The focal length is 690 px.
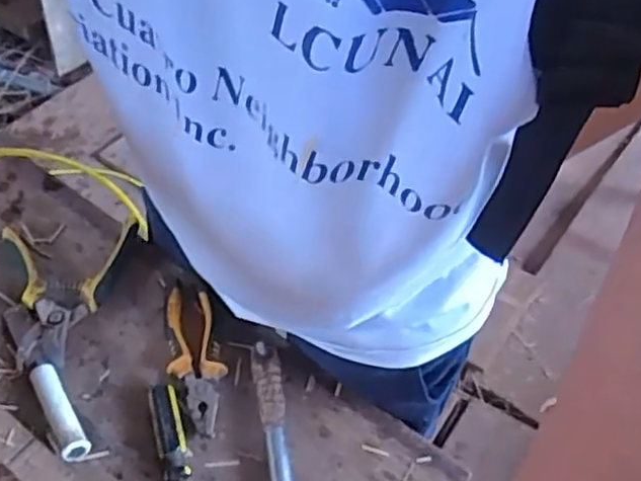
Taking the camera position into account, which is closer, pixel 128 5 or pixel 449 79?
pixel 449 79

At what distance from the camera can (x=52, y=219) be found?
0.757 meters

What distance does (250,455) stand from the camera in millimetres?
601

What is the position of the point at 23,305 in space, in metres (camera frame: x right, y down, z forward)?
(-0.293, 0.064, 0.678)

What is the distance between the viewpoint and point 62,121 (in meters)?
1.935

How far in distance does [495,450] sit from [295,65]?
4.323 feet

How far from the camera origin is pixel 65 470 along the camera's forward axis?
1.851 feet

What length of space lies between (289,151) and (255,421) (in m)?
0.401

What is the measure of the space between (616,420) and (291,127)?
0.500 ft

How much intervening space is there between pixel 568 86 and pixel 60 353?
54.4cm

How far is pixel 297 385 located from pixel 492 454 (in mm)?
895

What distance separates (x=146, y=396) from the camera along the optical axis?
2.092 feet

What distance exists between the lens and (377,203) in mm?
295

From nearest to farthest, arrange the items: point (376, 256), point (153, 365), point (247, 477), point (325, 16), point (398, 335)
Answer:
point (325, 16), point (376, 256), point (398, 335), point (247, 477), point (153, 365)

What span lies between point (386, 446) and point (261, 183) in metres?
0.368

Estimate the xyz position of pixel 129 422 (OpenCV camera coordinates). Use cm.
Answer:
(-17.2, 16.4, 61.9)

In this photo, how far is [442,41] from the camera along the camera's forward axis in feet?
0.721

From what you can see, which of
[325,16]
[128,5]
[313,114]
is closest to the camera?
[325,16]

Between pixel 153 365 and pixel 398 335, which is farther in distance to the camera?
pixel 153 365

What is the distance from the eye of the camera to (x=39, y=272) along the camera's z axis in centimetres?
68.9

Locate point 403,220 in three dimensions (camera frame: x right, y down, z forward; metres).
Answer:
(0.035, -0.009, 0.293)

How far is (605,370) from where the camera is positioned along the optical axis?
22.5 centimetres
